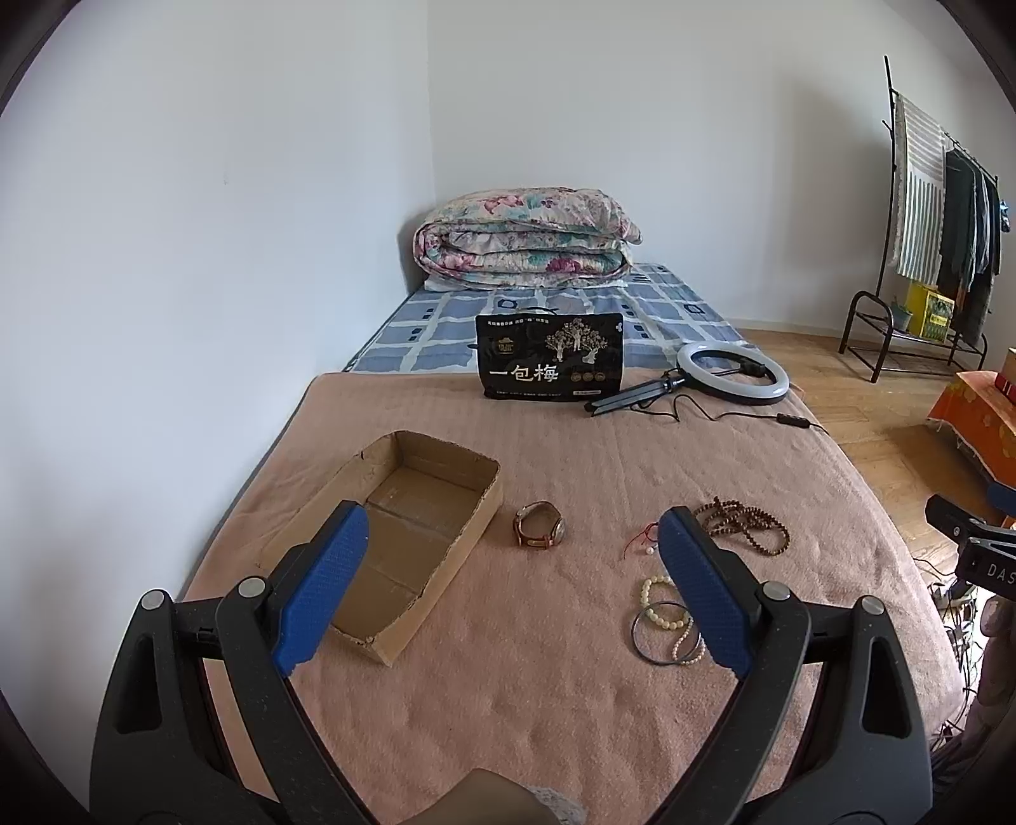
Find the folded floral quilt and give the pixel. x=523, y=238
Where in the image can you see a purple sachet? Not in frame
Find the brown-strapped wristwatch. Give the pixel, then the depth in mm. x=540, y=525, 441 mm
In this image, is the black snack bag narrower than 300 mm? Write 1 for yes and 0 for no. 1
